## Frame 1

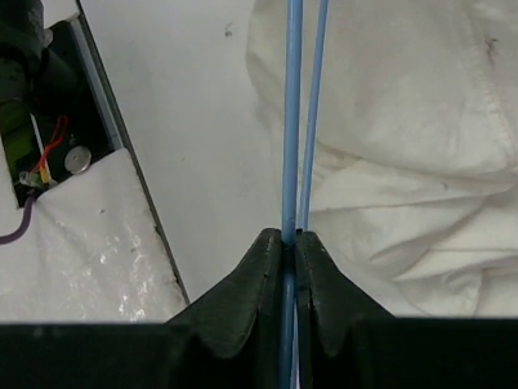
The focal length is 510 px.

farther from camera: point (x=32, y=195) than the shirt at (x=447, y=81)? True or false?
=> true
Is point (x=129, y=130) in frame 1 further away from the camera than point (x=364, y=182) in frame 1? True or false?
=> true
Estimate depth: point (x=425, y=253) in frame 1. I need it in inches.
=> approx. 14.3 inches
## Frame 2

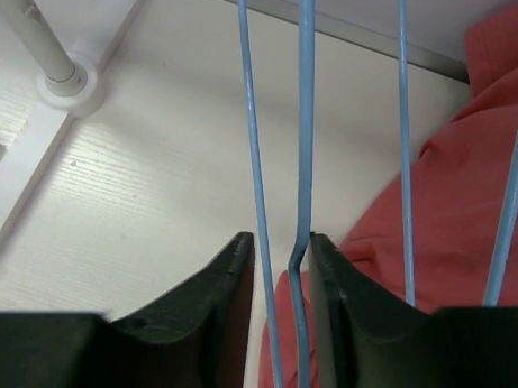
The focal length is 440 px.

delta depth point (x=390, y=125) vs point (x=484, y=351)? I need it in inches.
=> approx. 16.9 inches
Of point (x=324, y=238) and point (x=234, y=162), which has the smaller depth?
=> point (x=324, y=238)
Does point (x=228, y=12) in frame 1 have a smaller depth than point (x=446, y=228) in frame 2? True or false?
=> false
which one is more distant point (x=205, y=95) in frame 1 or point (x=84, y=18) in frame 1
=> point (x=84, y=18) in frame 1
